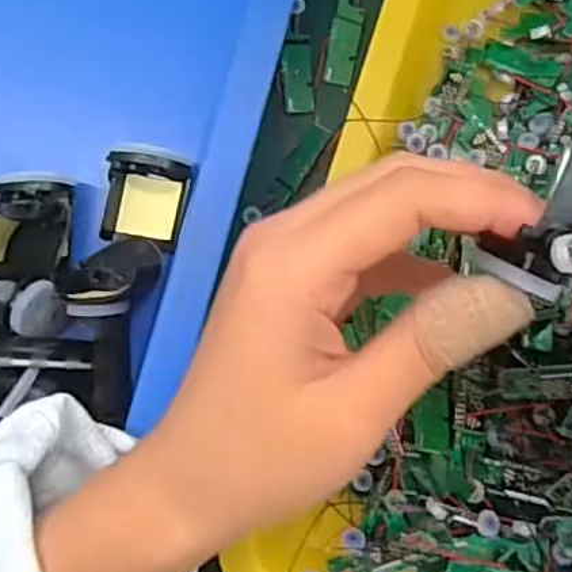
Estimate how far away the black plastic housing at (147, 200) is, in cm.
31.3
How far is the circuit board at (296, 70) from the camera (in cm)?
32.8
